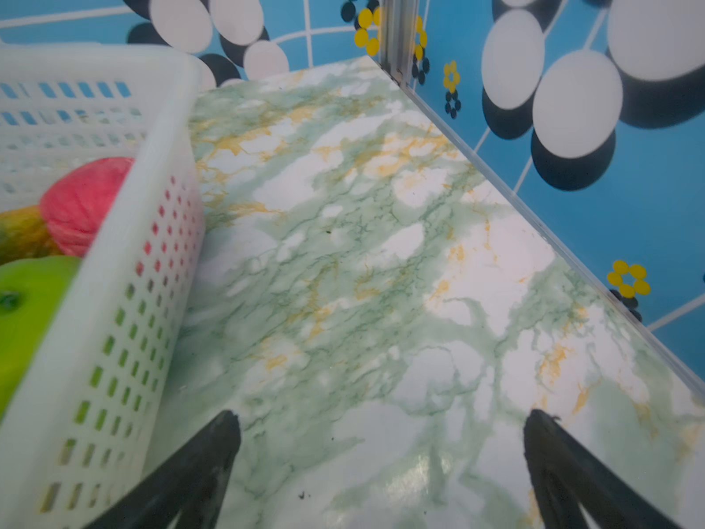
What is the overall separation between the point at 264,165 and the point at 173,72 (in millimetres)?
110

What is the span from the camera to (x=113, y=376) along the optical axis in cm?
12.5

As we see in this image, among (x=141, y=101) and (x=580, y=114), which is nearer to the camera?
(x=141, y=101)

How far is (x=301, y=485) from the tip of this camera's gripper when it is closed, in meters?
0.089

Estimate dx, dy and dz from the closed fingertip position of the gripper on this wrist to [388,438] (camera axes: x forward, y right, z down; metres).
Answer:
(0.068, 0.012, 0.042)

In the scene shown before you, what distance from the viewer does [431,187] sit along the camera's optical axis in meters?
0.259

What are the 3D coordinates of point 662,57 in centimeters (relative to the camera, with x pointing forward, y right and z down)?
(16.6, 19.8, -12.5)

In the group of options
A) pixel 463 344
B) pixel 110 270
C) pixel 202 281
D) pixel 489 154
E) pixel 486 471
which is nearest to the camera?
pixel 110 270

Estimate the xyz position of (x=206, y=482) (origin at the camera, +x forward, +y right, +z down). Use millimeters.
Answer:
(84, -38, 54)

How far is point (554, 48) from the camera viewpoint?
22.6 cm

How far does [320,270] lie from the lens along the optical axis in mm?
219

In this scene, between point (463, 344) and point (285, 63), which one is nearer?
point (463, 344)

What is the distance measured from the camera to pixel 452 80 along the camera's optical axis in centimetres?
34.8

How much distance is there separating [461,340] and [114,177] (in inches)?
8.55

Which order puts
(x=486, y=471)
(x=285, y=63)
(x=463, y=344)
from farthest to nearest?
1. (x=285, y=63)
2. (x=463, y=344)
3. (x=486, y=471)

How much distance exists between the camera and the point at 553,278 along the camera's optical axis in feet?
0.678

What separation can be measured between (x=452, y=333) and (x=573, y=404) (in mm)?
78

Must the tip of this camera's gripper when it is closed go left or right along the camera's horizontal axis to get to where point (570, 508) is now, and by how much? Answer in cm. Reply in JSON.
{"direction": "right", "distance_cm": 4.7}

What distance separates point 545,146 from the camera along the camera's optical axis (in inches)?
10.33

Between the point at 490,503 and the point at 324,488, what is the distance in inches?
3.29

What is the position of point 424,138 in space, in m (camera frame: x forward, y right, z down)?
(0.295, 0.075, -0.122)

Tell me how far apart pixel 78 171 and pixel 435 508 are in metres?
0.246

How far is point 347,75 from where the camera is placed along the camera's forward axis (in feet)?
1.185

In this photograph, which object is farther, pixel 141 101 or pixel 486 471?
pixel 141 101

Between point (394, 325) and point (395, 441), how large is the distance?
62mm

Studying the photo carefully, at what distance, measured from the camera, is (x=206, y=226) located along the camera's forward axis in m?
0.242

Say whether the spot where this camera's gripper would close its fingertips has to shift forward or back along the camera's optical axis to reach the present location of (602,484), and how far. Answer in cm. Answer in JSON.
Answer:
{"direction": "back", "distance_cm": 3.4}
